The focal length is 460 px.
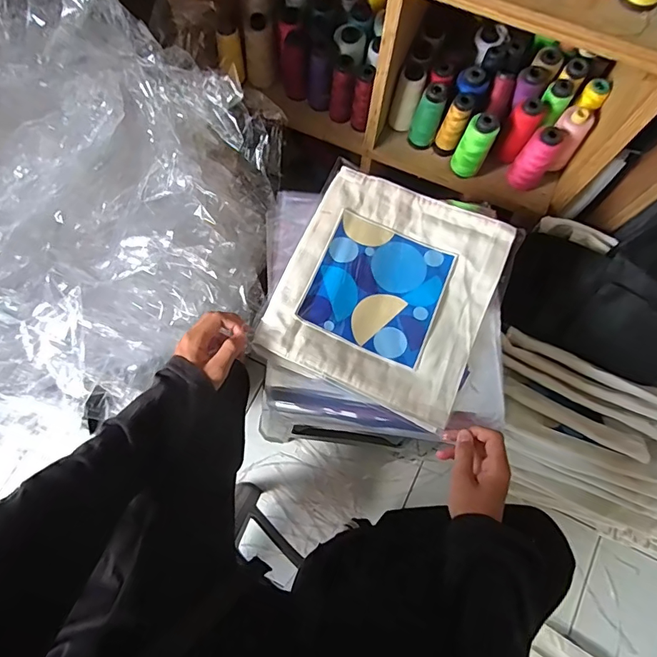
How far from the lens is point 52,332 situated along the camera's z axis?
523 mm

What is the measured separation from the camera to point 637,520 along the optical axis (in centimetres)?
78.4

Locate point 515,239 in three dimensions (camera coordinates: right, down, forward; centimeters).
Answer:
(23.7, -11.3, 59.9)

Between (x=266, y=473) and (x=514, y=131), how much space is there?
810 mm

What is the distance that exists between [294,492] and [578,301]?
669 millimetres

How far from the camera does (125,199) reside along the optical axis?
621 mm

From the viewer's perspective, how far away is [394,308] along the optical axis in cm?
56.4

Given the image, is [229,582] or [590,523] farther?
[590,523]

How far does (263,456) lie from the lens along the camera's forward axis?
1011 mm

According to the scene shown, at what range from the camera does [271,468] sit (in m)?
1.01

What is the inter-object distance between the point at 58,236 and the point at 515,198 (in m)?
0.72

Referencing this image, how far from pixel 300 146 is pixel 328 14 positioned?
0.37 m

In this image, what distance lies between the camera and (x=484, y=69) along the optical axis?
75.1 cm

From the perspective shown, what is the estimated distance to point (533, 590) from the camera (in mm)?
440

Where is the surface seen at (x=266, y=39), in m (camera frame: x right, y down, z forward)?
(-0.107, -0.486, 0.784)

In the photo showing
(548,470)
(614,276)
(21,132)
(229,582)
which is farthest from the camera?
(548,470)

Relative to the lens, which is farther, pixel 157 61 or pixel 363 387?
pixel 157 61

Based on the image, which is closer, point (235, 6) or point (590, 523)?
point (235, 6)

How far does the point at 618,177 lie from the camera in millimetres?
792

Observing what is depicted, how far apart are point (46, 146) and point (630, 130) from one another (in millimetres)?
749

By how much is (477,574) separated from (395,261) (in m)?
0.35

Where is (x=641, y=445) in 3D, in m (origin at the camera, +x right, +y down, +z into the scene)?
(0.466, 0.176, 0.702)

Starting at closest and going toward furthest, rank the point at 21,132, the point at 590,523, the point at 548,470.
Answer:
the point at 21,132 < the point at 548,470 < the point at 590,523
